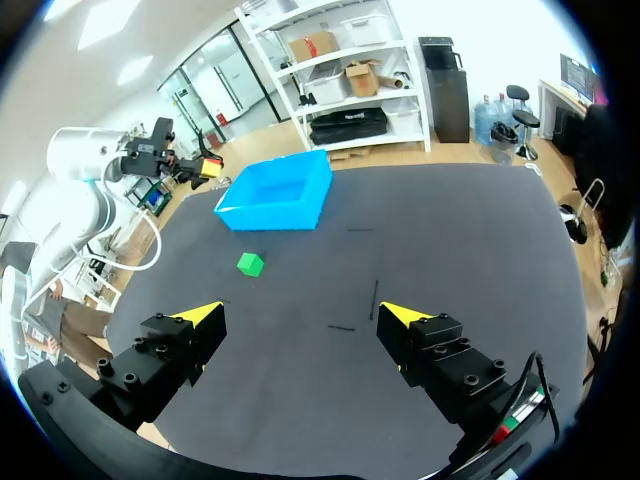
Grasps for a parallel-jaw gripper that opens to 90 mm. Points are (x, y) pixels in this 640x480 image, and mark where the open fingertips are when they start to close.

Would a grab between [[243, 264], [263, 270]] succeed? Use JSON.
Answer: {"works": true}

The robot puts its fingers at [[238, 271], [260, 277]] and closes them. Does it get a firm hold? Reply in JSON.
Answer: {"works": true}

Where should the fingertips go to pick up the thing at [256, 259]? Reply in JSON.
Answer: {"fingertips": [[245, 281], [259, 254]]}

